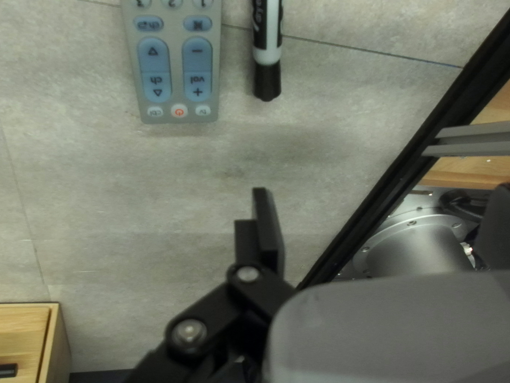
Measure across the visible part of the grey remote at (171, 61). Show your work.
Physical size ≈ 4.6 cm
Opposite edges: (131, 61), (219, 61)
Apparent size = 219 − 131 = 88 px
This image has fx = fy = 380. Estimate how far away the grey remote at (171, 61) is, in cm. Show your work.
Distance from the camera = focal length × physical size / apparent size = 380 × 4.6 / 88 = 19.9 cm
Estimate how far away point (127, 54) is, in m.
0.218
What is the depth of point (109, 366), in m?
0.625
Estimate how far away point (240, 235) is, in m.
0.130
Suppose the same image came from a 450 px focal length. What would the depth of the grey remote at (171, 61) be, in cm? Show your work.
Distance from the camera = focal length × physical size / apparent size = 450 × 4.6 / 88 = 23.5 cm
